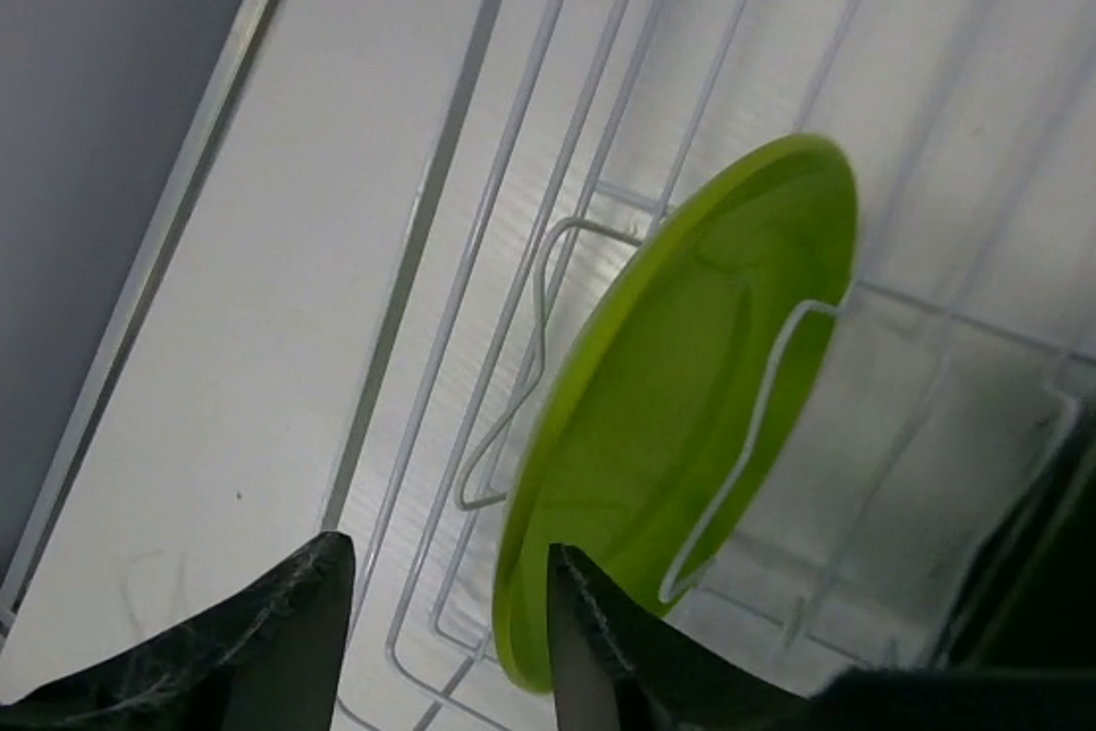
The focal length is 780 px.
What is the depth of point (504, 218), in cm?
27.8
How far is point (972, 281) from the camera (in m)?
0.236
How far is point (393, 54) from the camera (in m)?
0.278
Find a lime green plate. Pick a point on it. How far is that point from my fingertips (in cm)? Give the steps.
Where the fingertips would meet: at (444, 556), depth: about 14.9 cm
Lime green plate: at (636, 443), depth: about 20.0 cm
Ahead = object depth - fingertip depth = 20.0 - 14.9 = 5.1 cm
Right of the fingertips: about 4.7 cm
Down from the fingertips: about -2.3 cm
Distance = sqrt(ahead^2 + right^2 + down^2) = sqrt(5.1^2 + 4.7^2 + (-2.3)^2) = 7.3 cm
